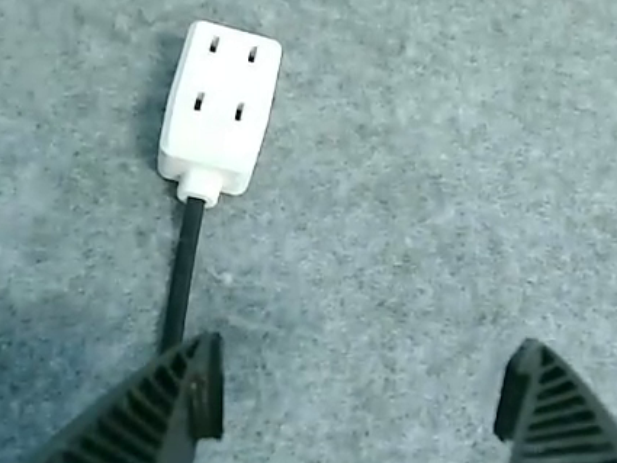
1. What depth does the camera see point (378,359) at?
around 18.3 cm
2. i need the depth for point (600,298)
around 21.0 cm
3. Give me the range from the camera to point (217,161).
around 18.5 cm
